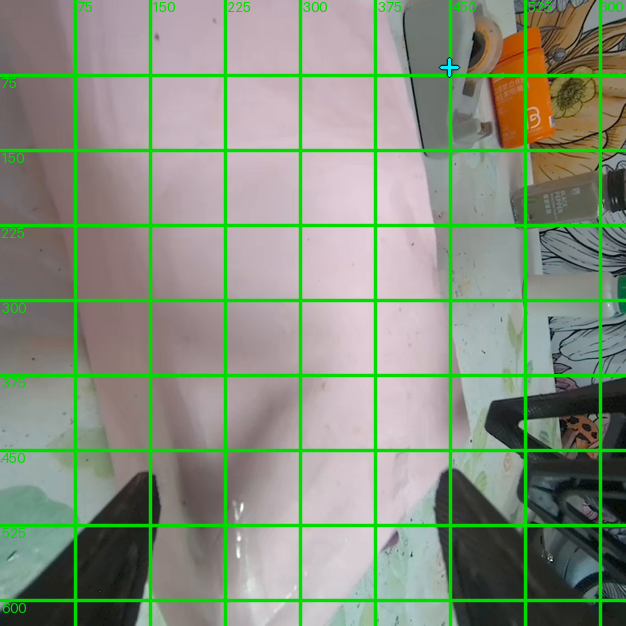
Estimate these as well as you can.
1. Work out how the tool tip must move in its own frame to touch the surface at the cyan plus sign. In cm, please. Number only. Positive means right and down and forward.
[12.4, -9.8, 27.6]
